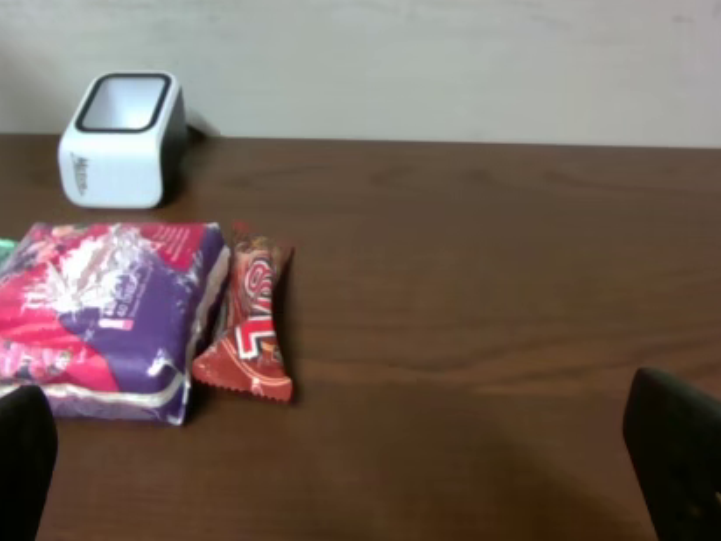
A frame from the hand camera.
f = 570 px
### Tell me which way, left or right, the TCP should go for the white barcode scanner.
left

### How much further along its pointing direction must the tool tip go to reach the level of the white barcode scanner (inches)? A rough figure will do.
15

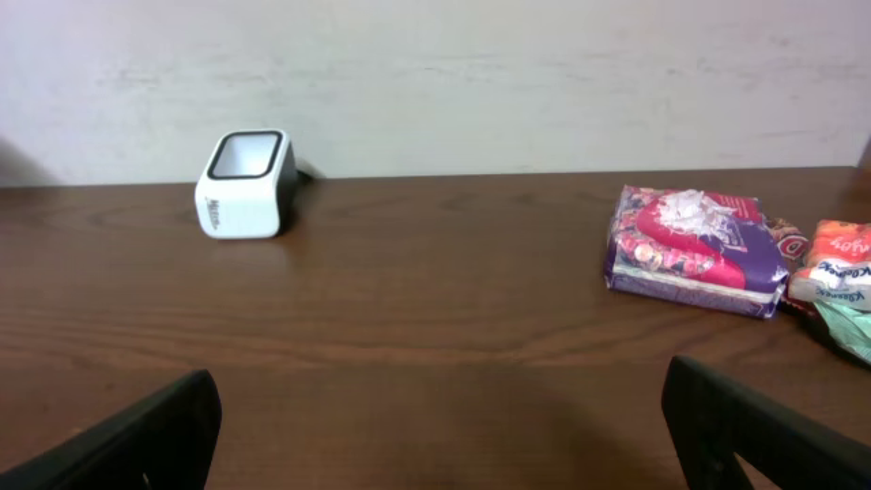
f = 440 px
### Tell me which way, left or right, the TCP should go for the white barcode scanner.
left

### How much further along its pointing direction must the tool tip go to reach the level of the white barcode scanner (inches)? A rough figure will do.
14

